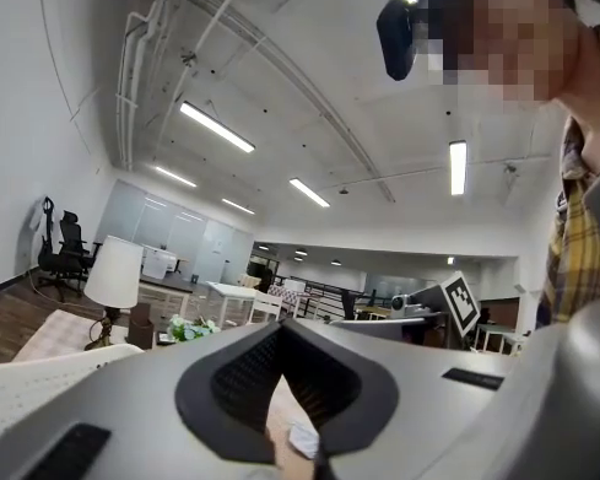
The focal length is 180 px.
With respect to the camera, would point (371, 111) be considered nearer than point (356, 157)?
Yes

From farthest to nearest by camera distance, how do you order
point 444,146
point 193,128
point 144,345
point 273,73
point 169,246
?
point 169,246 → point 193,128 → point 444,146 → point 273,73 → point 144,345

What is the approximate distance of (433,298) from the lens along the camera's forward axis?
182 millimetres

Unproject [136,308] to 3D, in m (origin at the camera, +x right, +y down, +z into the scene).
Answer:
(-0.585, 0.265, 0.506)

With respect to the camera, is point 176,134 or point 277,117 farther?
point 176,134

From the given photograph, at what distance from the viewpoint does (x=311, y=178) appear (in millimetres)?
4596

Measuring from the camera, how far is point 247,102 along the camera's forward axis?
244.4 cm

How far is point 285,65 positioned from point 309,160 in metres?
2.235

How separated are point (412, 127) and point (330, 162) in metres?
1.849

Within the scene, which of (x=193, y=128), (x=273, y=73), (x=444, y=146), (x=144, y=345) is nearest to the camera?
(x=144, y=345)

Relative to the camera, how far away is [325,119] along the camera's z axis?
7.735 feet

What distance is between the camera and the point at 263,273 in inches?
220.80

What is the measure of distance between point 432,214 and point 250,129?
4.296 m

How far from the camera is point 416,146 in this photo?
252.2 cm

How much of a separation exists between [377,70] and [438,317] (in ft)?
8.294

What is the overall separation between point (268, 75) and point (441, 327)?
9.702 feet

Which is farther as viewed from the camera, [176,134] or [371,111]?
[176,134]

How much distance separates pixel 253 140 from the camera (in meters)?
3.434

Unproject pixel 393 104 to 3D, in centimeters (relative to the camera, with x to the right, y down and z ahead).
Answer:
(126.1, -172.8, 194.2)

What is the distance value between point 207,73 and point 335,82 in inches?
72.94

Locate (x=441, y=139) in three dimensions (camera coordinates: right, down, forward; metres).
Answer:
(2.156, -1.454, 2.198)

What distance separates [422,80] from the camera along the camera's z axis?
1469 millimetres

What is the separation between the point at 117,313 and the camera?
0.365 meters
